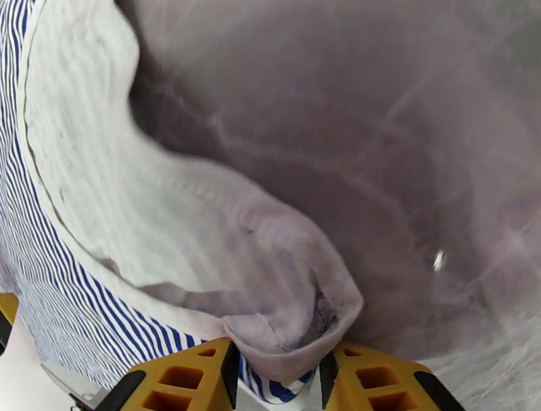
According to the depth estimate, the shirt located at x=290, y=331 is 8 cm from the camera.
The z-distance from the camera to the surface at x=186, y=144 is 8 cm.
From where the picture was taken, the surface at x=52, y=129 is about 10 cm away.
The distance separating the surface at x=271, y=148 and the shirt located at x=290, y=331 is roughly 6 cm.
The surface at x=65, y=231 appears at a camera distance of 11 cm.
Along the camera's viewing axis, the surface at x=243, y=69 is 7 cm out.
